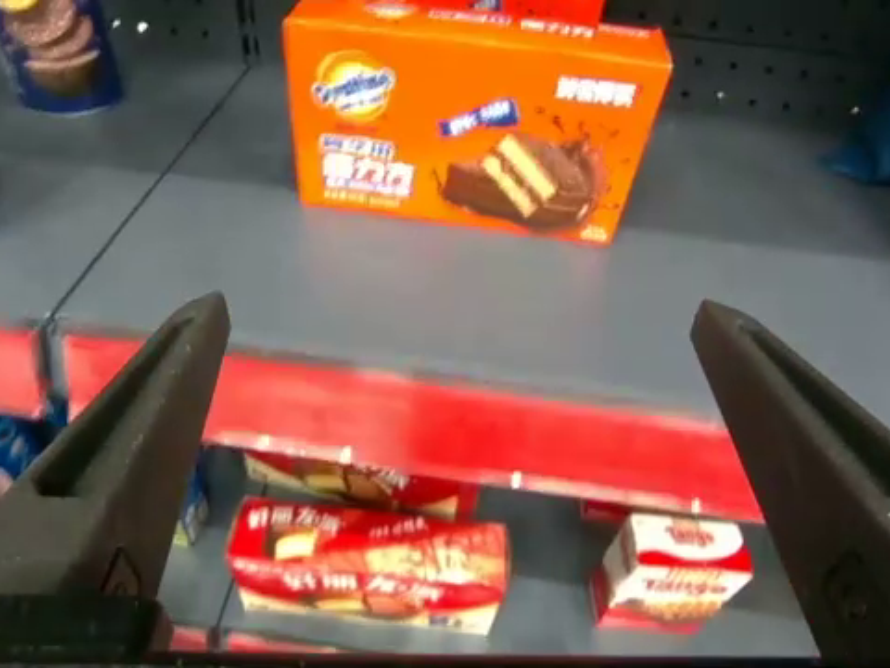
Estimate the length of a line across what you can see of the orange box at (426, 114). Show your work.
Actual span: about 17.1 cm
Edge pixels: (289, 100), (647, 138)
Span in pixels = sqrt((647 - 289)^2 + (138 - 100)^2) = 360 px
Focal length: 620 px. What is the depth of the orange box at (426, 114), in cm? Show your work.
Depth = focal length * actual span / span in pixels = 620 * 17.1 / 360 = 29.4 cm
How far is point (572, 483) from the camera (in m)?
0.276
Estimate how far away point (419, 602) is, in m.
0.538
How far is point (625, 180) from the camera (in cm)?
30.7
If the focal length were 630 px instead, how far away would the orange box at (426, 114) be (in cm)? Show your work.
Depth = focal length * actual span / span in pixels = 630 * 17.1 / 360 = 29.9 cm
